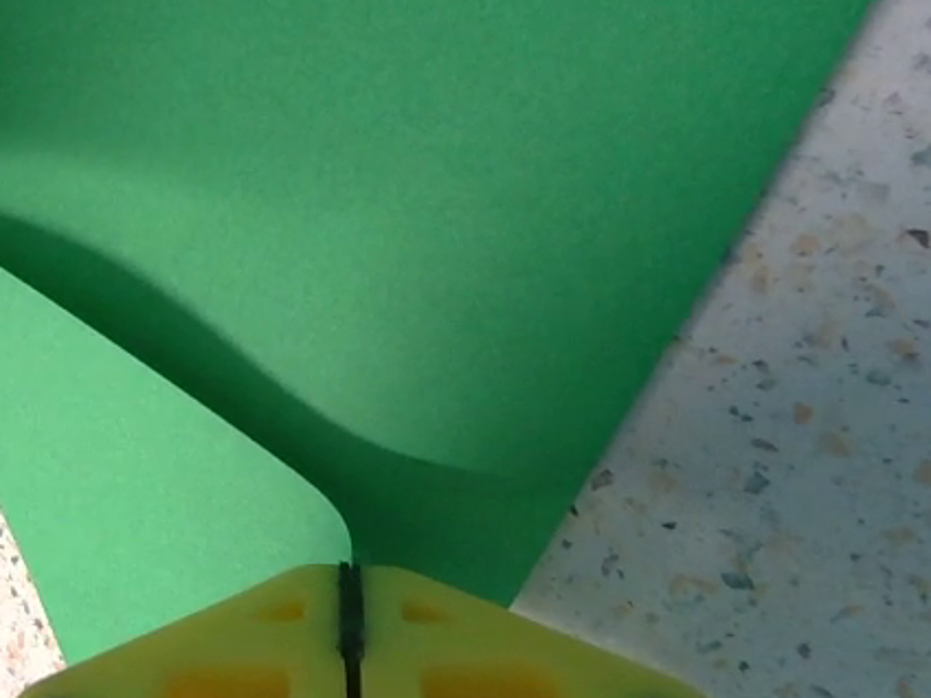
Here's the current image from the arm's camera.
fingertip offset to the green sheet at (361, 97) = 0 cm to the right / 5 cm up / 4 cm forward
